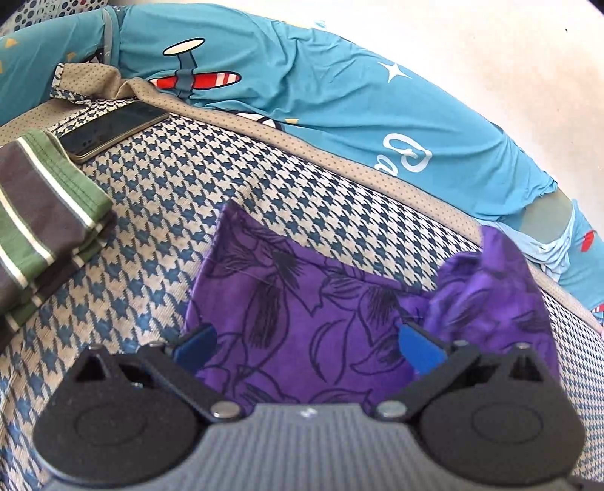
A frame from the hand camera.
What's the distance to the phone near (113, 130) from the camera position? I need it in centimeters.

approx. 26.4 centimeters

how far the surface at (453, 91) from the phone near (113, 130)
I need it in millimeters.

approx. 532 millimeters

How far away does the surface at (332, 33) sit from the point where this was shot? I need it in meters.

approx. 0.329 meters

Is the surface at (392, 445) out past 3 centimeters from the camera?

yep

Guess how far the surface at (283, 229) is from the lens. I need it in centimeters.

approx. 27.9 centimeters

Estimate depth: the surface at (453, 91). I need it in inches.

approx. 15.0 inches

